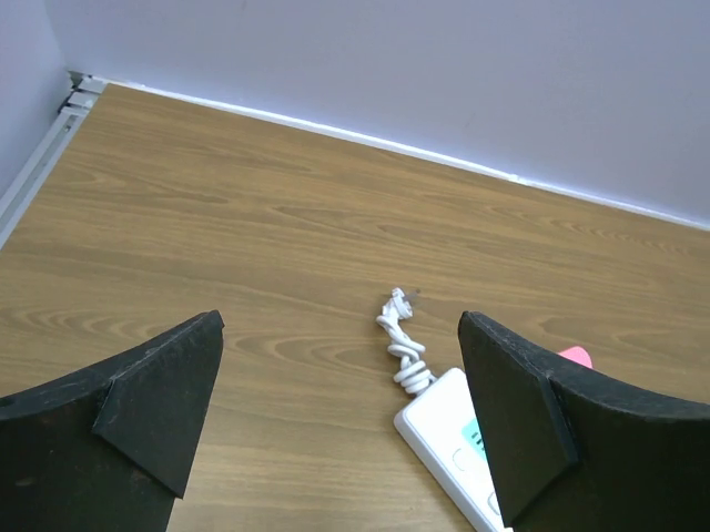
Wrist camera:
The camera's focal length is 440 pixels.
Input: Can you tell how far the spot at pixel (x=33, y=302) is from the camera?
Output: approximately 366 mm
Input: How far does the camera sit from the spot at pixel (x=419, y=54)?
Output: approximately 501 mm
Input: In this image, which is closer: the spot at pixel (x=429, y=137) or the spot at pixel (x=104, y=457)?
Output: the spot at pixel (x=104, y=457)
Input: Say how far the spot at pixel (x=419, y=54) is from the spot at pixel (x=507, y=269).
Output: approximately 275 mm
Input: The spot at pixel (x=616, y=316) closer than 400 mm to the lens? True or false?
Output: false
